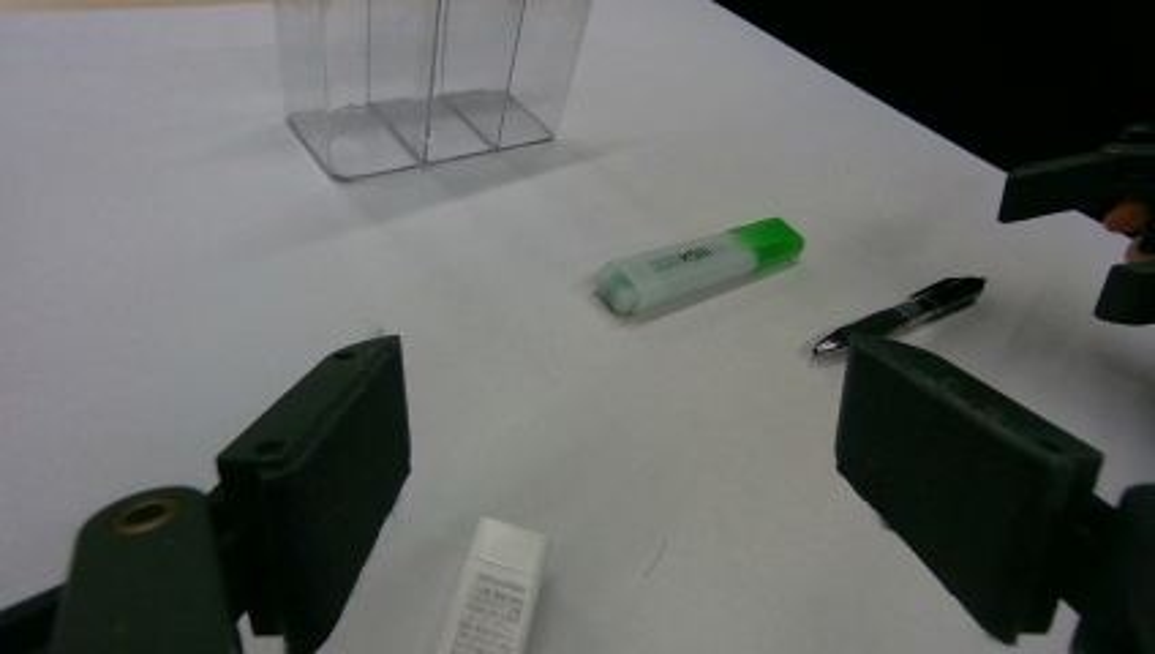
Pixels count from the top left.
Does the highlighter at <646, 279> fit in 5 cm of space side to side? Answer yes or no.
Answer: yes
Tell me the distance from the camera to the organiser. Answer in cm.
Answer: 24.6 cm
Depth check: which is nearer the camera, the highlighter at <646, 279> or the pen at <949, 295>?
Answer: the highlighter
